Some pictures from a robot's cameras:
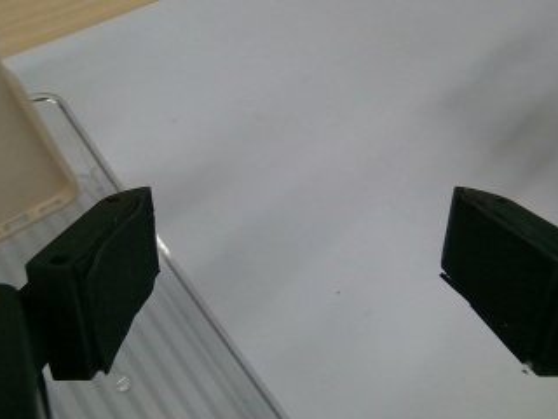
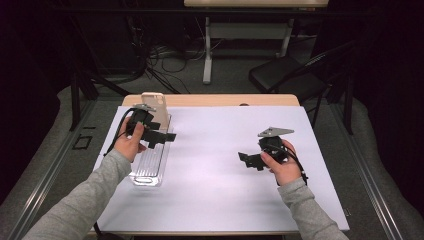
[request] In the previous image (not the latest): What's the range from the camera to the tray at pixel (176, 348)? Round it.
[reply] I'd estimate 8 inches.
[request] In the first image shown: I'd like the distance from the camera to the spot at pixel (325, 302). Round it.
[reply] 9 inches from the camera.
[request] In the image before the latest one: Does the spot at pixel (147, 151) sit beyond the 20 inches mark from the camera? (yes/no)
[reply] No.
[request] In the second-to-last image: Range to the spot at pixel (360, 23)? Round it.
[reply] I'd estimate 14 inches.
